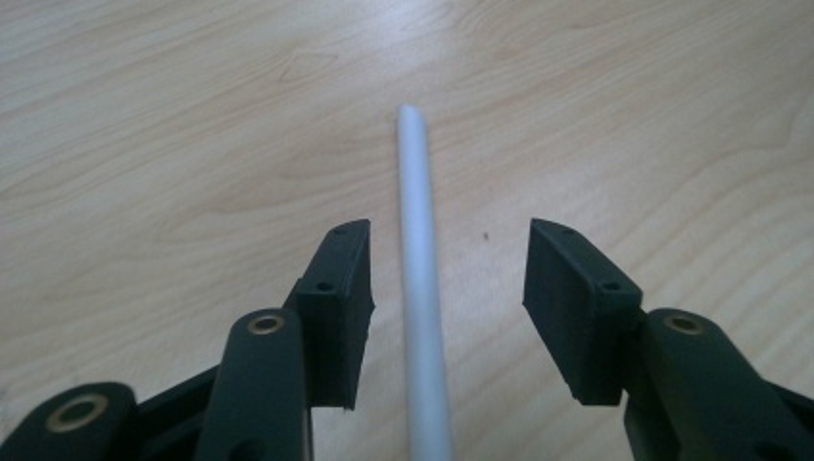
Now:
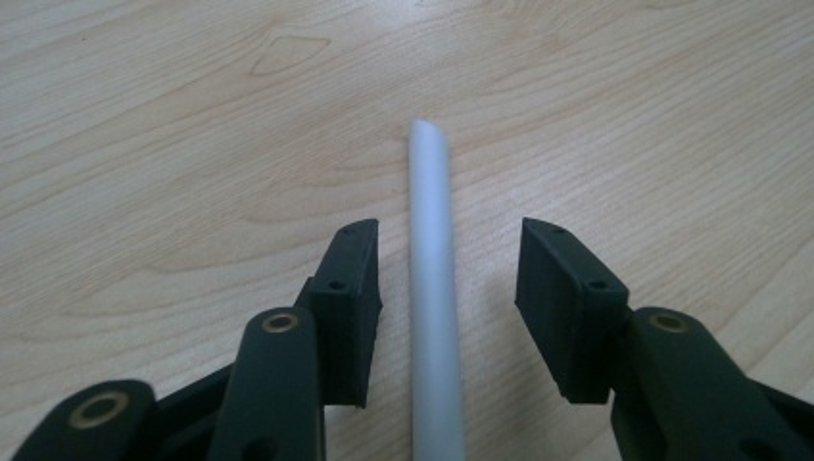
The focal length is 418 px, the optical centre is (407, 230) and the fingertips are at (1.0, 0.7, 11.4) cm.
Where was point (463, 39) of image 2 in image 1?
[436, 52]
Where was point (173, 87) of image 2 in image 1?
[223, 91]
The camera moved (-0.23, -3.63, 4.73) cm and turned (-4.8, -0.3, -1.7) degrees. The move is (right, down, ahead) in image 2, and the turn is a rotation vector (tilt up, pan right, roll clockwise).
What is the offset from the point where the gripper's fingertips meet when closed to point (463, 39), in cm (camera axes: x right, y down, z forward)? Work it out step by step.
In image 1: (436, 52)
Lens distortion: small
Without the rotation = (436, 52) rotated by (4.8, 0.3, 1.7) degrees = (445, 10)
Shift in y = 10 - 39 = -29 px
Pixels from centre = 10 - 230 = -220 px
Depth = (focal length * move down - pixels from centre * move ahead) / shift = (418 * (-3.63) - (-220) * 4.73) / (-29) = (-1517.34 - (-1040.6)) / (-29) = -476.74 / (-29) = 16.4 cm
Right of the camera = (x - centre x) * depth / focal length = (463 - 407) * 16.4 / 418 = 2.2 cm
Down from the camera = (y - centre y) * depth / focal length = (39 - 230) * 16.4 / 418 = -7.5 cm
Offset = (right, down, depth) - fingertips = (2.2, -7.5, 16.4) - (1.0, 0.7, 11.4) = (1.2, -8.2, 5.0) cm
Between the fingers? no
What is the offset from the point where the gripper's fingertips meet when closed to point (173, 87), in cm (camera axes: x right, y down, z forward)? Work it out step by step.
In image 1: (223, 91)
Lens distortion: small
Without the rotation = (223, 91) rotated by (4.8, 0.3, 1.7) degrees = (224, 46)
Shift in x = 224 - 173 = 51 px
Pixels from centre = 224 - 407 = -183 px
Depth = (focal length * move right - pixels from centre * move ahead) / shift = (418 * (-0.23) - (-183) * 4.73) / 51 = (-96.14 - (-865.59)) / 51 = 769.45 / 51 = 15.1 cm
Right of the camera = (x - centre x) * depth / focal length = (173 - 407) * 15.1 / 418 = -8.5 cm
Down from the camera = (y - centre y) * depth / focal length = (87 - 230) * 15.1 / 418 = -5.2 cm
Offset = (right, down, depth) - fingertips = (-8.5, -5.2, 15.1) - (1.0, 0.7, 11.4) = (-9.5, -5.9, 3.7) cm
Between the fingers? no
